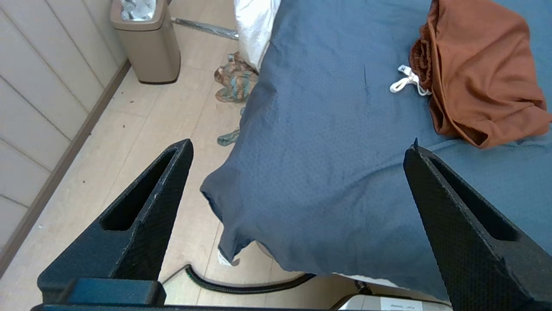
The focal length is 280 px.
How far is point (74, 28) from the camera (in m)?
0.723
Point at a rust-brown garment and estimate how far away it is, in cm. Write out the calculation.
Pixel: (478, 73)
Edges: (420, 85), (532, 55)
Size in the image = √((532 - 420)² + (85 - 55)²) = 116 px
Real size ≈ 19.4 cm
Depth = focal length × real size / size in the image = 280 × 19.4 / 116 = 46.8 cm
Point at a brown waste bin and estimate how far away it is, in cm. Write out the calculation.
Pixel: (147, 41)
Edges: (122, 46), (175, 33)
Size in the image = √((175 - 122)² + (46 - 33)²) = 55 px
Real size ≈ 18.5 cm
Depth = focal length × real size / size in the image = 280 × 18.5 / 55 = 94.2 cm
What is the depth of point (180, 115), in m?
1.058
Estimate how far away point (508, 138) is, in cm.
42.2
